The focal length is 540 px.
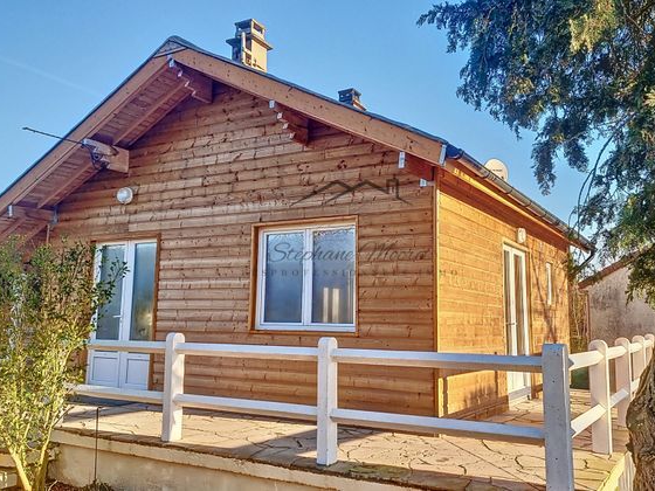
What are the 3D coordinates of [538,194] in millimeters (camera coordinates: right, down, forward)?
(2612, -628, 6563)

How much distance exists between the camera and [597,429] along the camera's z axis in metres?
4.38

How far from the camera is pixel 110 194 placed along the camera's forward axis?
808 cm

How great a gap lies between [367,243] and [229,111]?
2813 mm

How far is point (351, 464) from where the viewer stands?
3978 millimetres

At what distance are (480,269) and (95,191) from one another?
5.72 metres

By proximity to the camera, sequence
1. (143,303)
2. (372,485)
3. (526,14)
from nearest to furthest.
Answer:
(372,485) < (526,14) < (143,303)

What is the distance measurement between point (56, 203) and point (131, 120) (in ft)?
6.63

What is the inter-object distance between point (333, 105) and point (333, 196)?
1.03m

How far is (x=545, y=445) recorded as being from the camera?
10.6 ft

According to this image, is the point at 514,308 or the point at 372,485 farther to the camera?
the point at 514,308

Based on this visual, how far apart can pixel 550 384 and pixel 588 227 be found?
234 centimetres

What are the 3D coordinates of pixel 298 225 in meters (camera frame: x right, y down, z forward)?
(-0.34, -0.24, 6.42)

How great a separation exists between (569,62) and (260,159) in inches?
144

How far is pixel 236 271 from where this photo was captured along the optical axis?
6.71 meters

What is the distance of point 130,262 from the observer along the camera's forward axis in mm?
7797

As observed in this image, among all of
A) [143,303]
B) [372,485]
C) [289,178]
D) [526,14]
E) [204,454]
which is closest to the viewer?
[372,485]

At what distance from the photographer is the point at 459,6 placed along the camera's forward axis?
6024 millimetres

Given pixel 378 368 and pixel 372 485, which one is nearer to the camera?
pixel 372 485

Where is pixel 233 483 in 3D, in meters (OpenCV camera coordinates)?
(-0.74, 1.87, 4.27)

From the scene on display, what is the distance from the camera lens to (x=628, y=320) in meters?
14.0

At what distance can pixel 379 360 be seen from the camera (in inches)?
154

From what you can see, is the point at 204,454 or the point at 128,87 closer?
the point at 204,454
